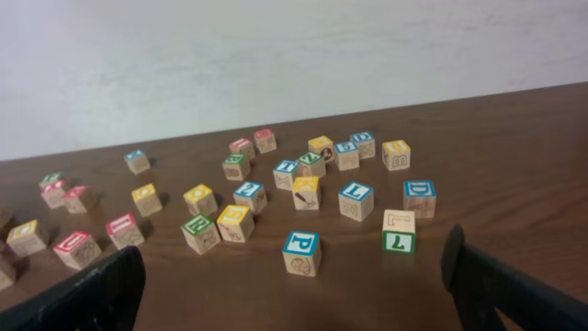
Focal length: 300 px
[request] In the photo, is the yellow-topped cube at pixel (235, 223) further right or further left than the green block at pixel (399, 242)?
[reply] left
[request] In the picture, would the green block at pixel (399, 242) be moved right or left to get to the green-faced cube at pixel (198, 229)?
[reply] left
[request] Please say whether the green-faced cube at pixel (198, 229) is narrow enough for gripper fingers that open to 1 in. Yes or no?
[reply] no
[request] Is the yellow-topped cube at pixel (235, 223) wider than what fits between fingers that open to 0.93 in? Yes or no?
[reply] yes
